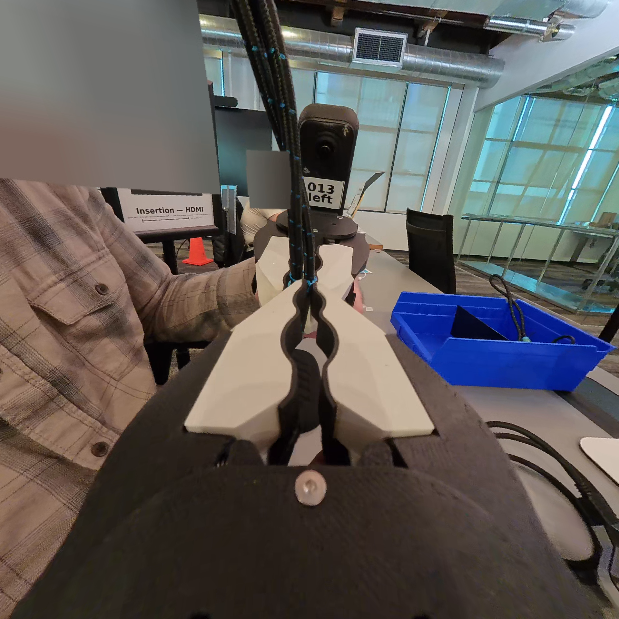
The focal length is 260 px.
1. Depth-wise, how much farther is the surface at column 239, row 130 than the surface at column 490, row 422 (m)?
It's 2.91 metres deeper.
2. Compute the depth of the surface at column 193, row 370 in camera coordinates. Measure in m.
Approximately 0.08 metres.
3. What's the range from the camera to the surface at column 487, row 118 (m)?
It's 4.26 metres away.
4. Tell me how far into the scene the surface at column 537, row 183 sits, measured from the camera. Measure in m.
4.67 metres from the camera.
